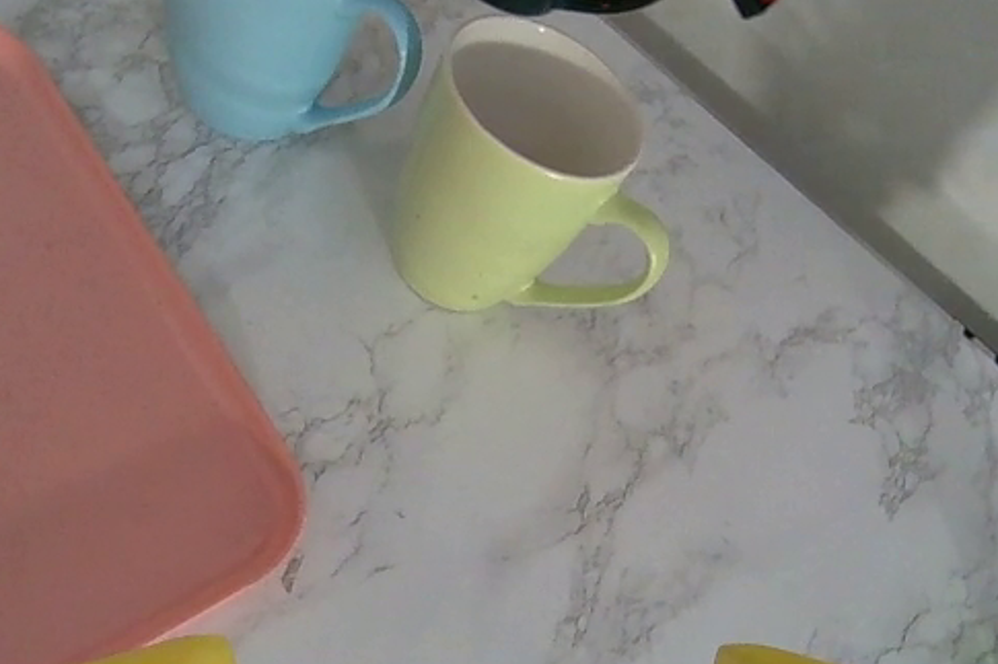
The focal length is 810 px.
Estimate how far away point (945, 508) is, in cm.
44.0
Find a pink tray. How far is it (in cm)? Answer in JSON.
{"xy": [52, 475], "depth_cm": 26.9}
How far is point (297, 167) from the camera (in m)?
0.373
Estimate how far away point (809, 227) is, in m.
0.512
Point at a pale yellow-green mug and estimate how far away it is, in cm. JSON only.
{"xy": [501, 210], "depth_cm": 29.8}
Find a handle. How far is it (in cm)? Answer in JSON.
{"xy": [624, 210], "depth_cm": 30.3}
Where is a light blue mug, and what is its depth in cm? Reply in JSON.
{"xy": [262, 15], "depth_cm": 29.9}
